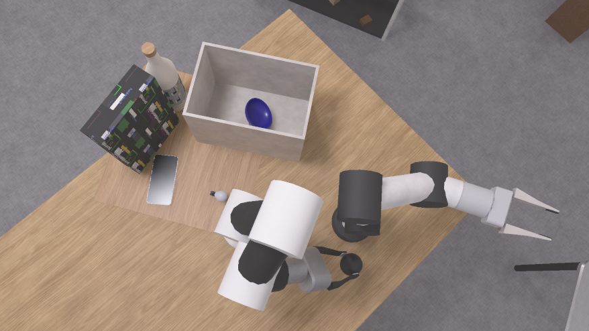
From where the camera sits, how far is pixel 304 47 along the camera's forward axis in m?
1.365

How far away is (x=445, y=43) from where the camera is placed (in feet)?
7.338

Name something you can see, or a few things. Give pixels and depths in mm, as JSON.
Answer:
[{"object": "bottle", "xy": [165, 76], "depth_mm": 1096}, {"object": "bulb", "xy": [219, 195], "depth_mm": 1204}, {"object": "phone", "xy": [162, 179], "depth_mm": 1230}, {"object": "box", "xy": [133, 120], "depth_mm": 1025}]

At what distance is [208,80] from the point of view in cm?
122.1

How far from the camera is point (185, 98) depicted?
1263 mm

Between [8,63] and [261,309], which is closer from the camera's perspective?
[261,309]

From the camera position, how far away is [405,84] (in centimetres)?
216.9

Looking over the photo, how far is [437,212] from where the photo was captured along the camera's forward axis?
49.54 inches

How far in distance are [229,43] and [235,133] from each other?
1.194 metres

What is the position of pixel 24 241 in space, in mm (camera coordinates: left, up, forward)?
(723, -204, 1180)

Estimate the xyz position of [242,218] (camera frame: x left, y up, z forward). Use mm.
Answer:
(107, -108, 903)

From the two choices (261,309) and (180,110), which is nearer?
(261,309)

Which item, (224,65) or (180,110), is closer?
(224,65)

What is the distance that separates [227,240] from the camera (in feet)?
3.850

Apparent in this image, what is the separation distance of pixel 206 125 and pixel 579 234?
1.844 metres

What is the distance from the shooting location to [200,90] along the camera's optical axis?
115.5cm

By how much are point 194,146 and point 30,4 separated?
5.064 feet

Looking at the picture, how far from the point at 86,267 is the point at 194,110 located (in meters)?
0.509
